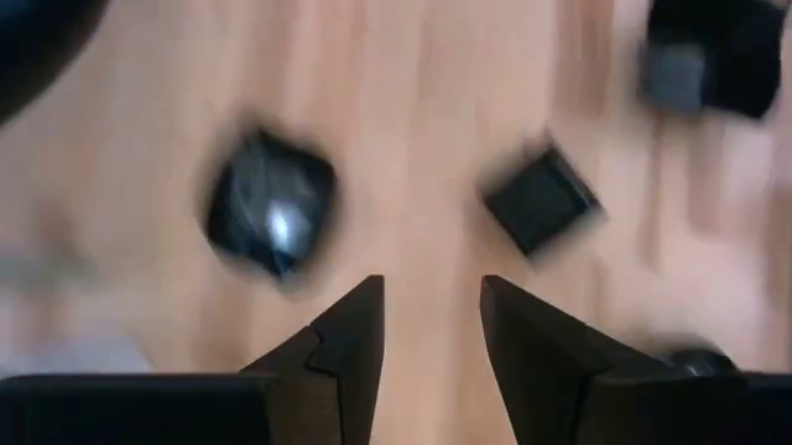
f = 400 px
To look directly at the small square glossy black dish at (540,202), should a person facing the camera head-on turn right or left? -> Left
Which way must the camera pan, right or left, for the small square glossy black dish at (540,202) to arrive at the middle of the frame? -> Right
